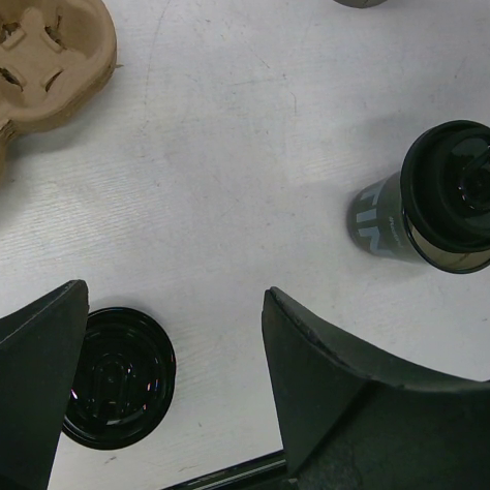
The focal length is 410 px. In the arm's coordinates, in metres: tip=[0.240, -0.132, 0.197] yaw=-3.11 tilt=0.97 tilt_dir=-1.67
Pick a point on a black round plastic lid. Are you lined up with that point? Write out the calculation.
Black round plastic lid: pixel (123, 387)
Where the gripper would land, going straight down: (141, 282)
Gap right in the image: about -0.013 m
Gap up in the image: about -0.075 m
Image right, in the arm's axes = (cos(yaw), sin(yaw)) = (cos(-3.11), sin(-3.11)) = (-1.000, -0.032)
Image up, in the arm's axes = (-sin(yaw), cos(yaw)) = (0.032, -1.000)
Move = gap right * image right + gap up * image up = -0.013 * (-1.000, -0.032) + (-0.075) * (0.032, -1.000) = (0.011, 0.075) m
New position = tip + move = (0.240, -0.132) + (0.011, 0.075) = (0.251, -0.057) m
Distance to move = sqrt(0.011^2 + 0.075^2) = 0.076 m
Lined up (within 0.02 m)? 0.076 >= 0.02, so no
